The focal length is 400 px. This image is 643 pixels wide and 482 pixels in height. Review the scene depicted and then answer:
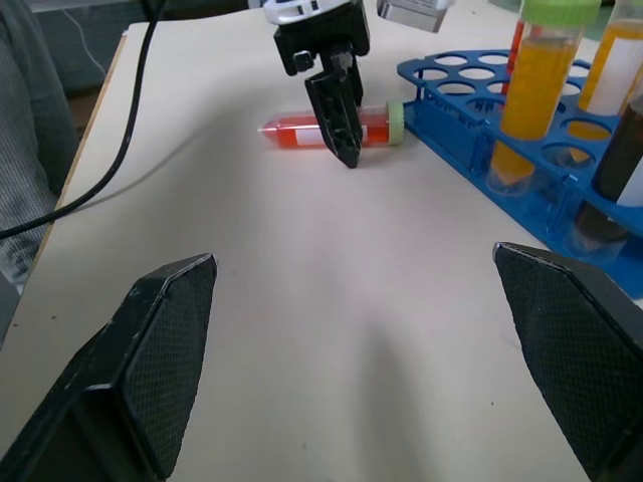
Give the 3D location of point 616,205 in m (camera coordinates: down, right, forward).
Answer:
(-0.018, 0.147, 0.192)

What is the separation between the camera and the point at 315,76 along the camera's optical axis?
274mm

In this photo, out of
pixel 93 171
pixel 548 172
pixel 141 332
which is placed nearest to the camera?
pixel 141 332

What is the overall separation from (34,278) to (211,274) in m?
0.205

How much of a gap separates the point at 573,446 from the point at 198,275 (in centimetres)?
8.1

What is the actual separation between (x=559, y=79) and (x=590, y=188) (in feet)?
0.224

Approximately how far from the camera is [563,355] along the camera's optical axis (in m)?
0.073

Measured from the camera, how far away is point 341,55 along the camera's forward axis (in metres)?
0.270

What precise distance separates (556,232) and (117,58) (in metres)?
0.574

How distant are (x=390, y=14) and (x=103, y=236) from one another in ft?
0.811

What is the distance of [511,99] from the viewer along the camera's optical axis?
23.5cm

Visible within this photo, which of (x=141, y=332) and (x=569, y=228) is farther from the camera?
(x=569, y=228)

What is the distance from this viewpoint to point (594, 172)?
210 millimetres

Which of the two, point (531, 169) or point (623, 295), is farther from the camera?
point (531, 169)

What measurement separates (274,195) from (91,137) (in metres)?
0.213

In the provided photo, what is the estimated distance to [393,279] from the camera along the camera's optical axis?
219mm

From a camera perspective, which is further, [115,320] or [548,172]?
[548,172]

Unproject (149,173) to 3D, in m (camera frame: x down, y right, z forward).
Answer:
(-0.054, -0.133, 0.313)

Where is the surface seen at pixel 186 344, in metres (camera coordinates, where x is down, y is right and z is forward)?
(0.020, -0.025, 0.077)

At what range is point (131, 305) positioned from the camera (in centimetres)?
6.8

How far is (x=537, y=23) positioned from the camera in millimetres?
208

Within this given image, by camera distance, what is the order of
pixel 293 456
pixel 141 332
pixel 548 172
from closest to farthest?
1. pixel 141 332
2. pixel 293 456
3. pixel 548 172

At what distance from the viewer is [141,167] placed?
1.057ft
